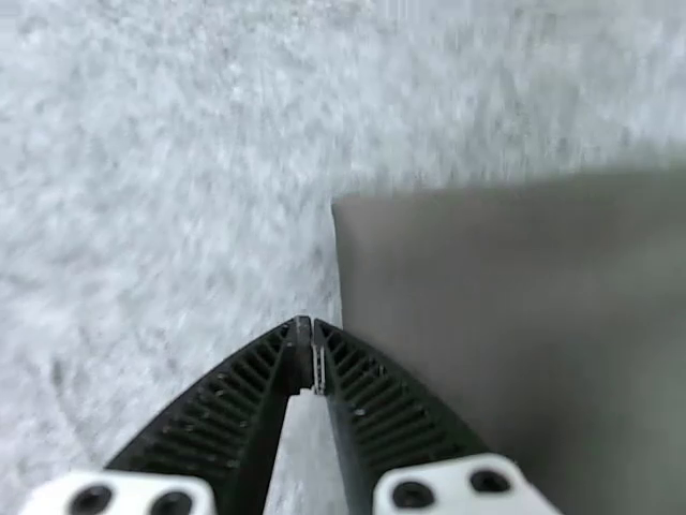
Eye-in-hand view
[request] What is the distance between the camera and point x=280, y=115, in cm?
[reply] 14.2 cm.
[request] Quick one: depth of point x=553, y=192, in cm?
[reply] 14.1 cm.
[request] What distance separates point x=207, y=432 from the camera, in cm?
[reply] 8.7 cm.
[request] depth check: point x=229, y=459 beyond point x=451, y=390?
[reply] No.
